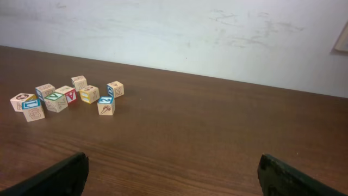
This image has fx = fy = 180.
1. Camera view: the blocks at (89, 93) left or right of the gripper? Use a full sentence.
The lateral correction needed for the blocks at (89, 93) is to the left.
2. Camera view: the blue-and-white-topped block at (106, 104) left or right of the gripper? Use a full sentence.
The lateral correction needed for the blue-and-white-topped block at (106, 104) is to the left.
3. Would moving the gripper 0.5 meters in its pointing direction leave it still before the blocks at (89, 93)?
No
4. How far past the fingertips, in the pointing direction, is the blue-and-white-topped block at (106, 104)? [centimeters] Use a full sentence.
For the fingertips to be even with the blue-and-white-topped block at (106, 104), the arm must advance 26.2 centimeters.
